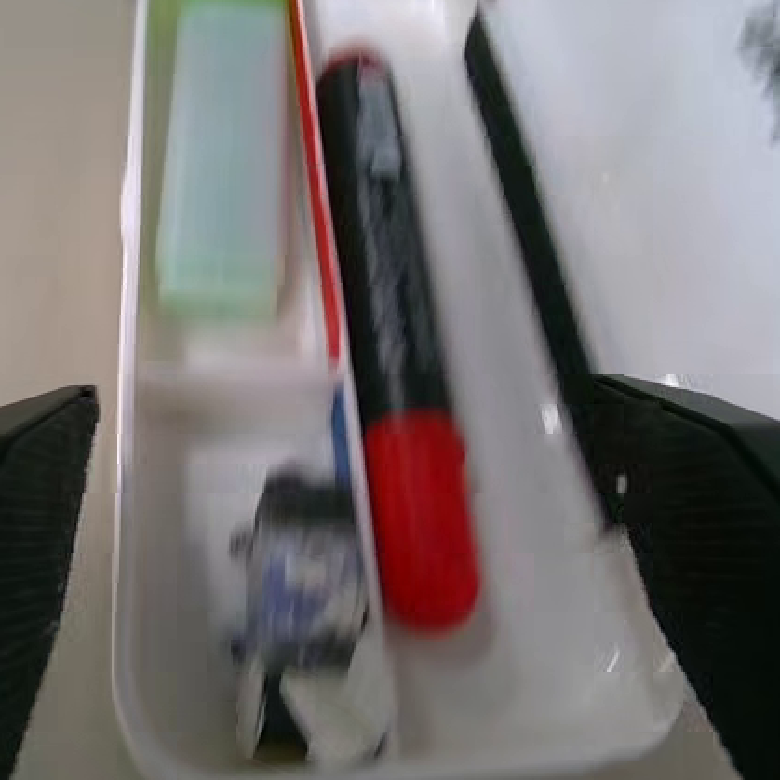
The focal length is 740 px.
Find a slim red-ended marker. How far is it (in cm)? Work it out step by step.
Position in the image: (414, 445)
Edge pixels: (351, 346), (436, 335)
Size in pixels = √((436 − 351)² + (346 − 335)²) = 86 px
Physical size ≈ 1.7 cm
Depth = focal length × physical size / size in pixels = 740 × 1.7 / 86 = 14.6 cm
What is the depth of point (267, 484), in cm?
12.9
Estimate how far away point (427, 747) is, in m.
0.12
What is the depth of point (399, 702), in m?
0.12
